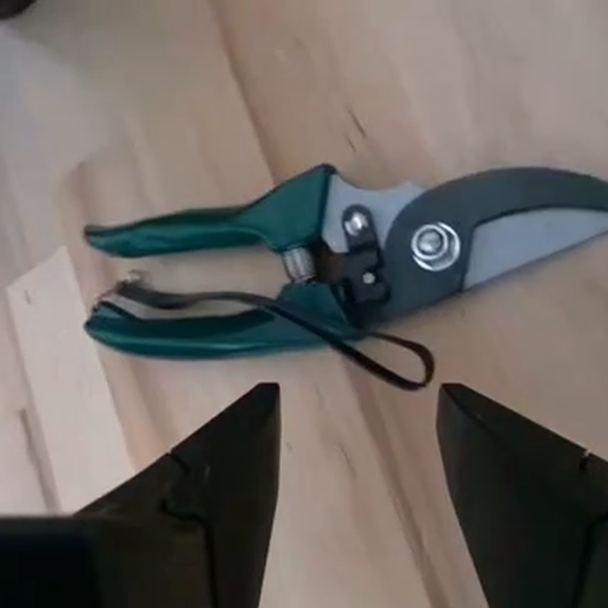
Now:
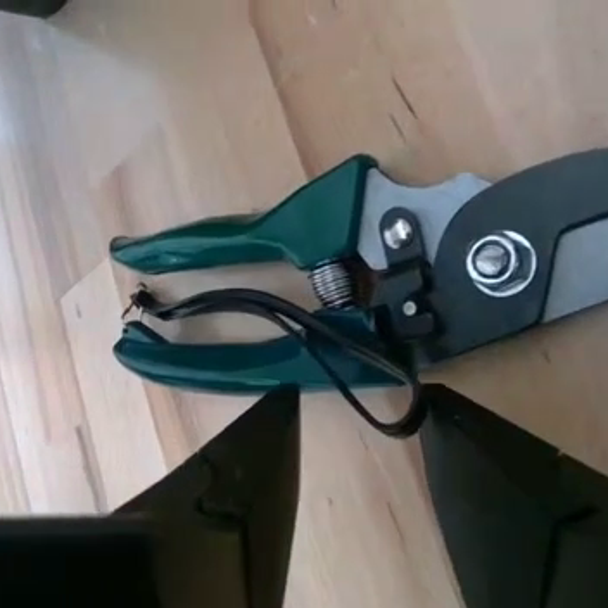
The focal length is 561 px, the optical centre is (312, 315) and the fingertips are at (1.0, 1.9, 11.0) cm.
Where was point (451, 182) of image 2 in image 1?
[396, 187]
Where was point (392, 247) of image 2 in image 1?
[352, 234]
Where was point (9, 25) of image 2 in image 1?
out of view
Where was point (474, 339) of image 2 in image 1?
[413, 302]
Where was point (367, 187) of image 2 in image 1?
[330, 188]
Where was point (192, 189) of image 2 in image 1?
[160, 185]
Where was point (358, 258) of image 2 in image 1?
[322, 243]
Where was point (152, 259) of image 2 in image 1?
[132, 244]
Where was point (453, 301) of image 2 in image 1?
[398, 274]
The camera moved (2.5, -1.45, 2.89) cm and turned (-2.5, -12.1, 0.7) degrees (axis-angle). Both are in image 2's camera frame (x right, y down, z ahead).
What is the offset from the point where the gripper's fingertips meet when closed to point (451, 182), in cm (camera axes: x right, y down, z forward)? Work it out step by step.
Match in image 1: (396, 187)
Lens distortion: small
With the camera's turn undone = (396, 187) rotated by (2.5, 12.1, -0.7) degrees = (523, 151)
Parallax in x = 523 − 451 = 72 px
Pixels from centre = 523 − 312 = 211 px
Depth = (focal length × move right − pixels from centre × move ahead) ÷ parallax = (561 × 2.5 − 211 × 2.89) ÷ 72 = (1402.5 − 609.79) ÷ 72 = 792.71 ÷ 72 = 11.0 cm
Right of the camera = (x − centre x) × depth ÷ focal length = (451 − 312) × 11.0 ÷ 561 = 2.7 cm
Down from the camera = (y − centre y) × depth ÷ focal length = (182 − 315) × 11.0 ÷ 561 = -2.6 cm
Offset = (right, down, depth) − fingertips = (2.7, -2.6, 11.0) − (1.0, 1.9, 11.0) = (1.7, -4.5, 0.0) cm
Between the fingers? no
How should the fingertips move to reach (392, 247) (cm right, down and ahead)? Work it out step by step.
Match in image 1: (352, 234)
Lens distortion: small
With the camera's turn undone = (352, 234) rotated by (2.5, 12.1, -0.7) degrees = (474, 204)
Parallax in x = 474 − 392 = 82 px
Pixels from centre = 474 − 312 = 162 px
Depth = (focal length × move right − pixels from centre × move ahead) ÷ parallax = (561 × 2.5 − 162 × 2.89) ÷ 82 = (1402.5 − 468.18) ÷ 82 = 934.32 ÷ 82 = 11.4 cm
Right of the camera = (x − centre x) × depth ÷ focal length = (392 − 312) × 11.4 ÷ 561 = 1.6 cm
Down from the camera = (y − centre y) × depth ÷ focal length = (247 − 315) × 11.4 ÷ 561 = -1.4 cm
Offset = (right, down, depth) − fingertips = (1.6, -1.4, 11.4) − (1.0, 1.9, 11.0) = (0.6, -3.3, 0.4) cm
Between the fingers? no
